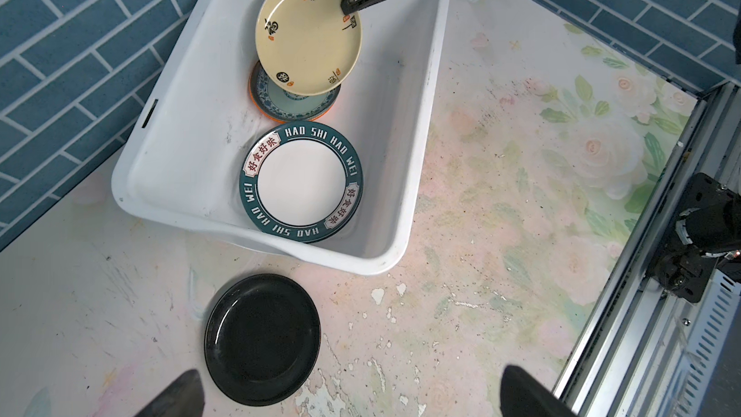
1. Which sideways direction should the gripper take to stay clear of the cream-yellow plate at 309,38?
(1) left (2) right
(2)
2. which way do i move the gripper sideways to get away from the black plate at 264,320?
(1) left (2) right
(2)
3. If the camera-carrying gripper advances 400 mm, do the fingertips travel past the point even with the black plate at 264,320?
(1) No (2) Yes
(2)
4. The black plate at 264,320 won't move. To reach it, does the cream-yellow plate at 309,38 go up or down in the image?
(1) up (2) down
(2)
